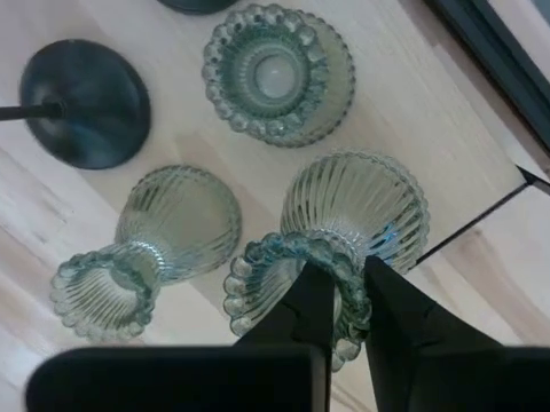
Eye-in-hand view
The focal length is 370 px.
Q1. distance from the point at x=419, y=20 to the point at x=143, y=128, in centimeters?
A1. 15.9 centimeters

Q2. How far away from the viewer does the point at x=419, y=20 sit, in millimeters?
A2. 181 millimeters

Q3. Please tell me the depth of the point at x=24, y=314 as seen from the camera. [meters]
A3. 0.330 meters

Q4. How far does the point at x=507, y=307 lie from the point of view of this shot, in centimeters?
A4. 21.8 centimeters

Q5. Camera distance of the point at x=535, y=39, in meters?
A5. 0.181 meters

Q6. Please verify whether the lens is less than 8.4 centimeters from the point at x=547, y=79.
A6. No

